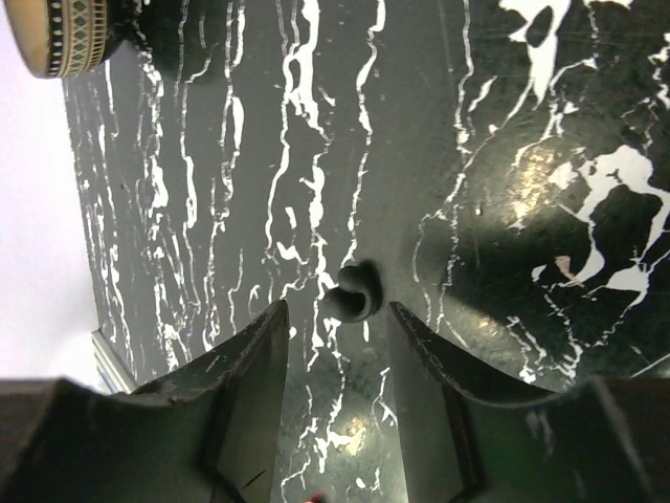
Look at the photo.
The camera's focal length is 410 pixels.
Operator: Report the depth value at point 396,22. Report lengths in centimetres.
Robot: 14 centimetres
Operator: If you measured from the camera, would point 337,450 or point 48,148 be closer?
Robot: point 337,450
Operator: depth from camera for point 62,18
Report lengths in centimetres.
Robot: 24 centimetres
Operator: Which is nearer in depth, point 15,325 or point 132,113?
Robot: point 132,113
